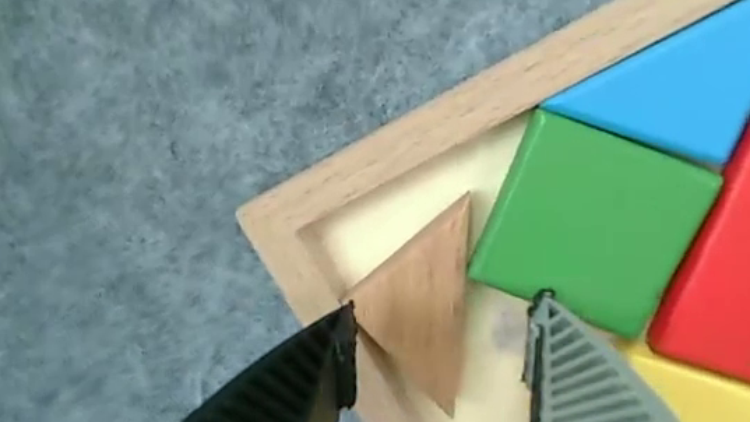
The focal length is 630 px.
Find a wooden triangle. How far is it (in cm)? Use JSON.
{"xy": [418, 308], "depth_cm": 12.8}
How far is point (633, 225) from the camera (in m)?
0.118
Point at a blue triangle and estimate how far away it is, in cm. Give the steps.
Location: (704, 70)
Opposite edges: (677, 32), (734, 142)
Span in the image = sqrt((734 - 677)^2 + (142 - 32)^2) = 124 px
True span ≈ 2.2 cm
Depth = focal length * true span / span in the image = 630 * 2.2 / 124 = 11.2 cm
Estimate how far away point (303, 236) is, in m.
0.131
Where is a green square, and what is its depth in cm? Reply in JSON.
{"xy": [592, 225], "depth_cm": 11.9}
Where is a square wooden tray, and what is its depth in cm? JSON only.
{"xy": [404, 141], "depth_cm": 12.3}
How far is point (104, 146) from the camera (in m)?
0.140
